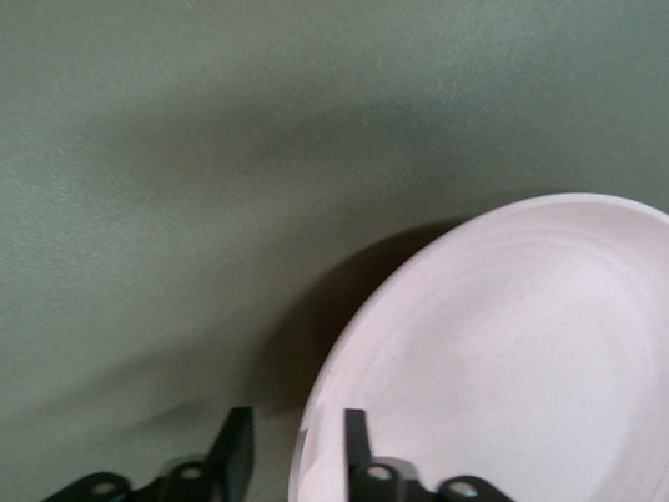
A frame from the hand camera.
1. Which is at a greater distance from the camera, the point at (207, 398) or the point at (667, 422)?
The point at (667, 422)
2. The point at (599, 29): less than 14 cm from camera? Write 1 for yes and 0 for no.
0
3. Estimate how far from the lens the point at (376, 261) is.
18.4 cm
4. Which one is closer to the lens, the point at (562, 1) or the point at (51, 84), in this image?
The point at (51, 84)
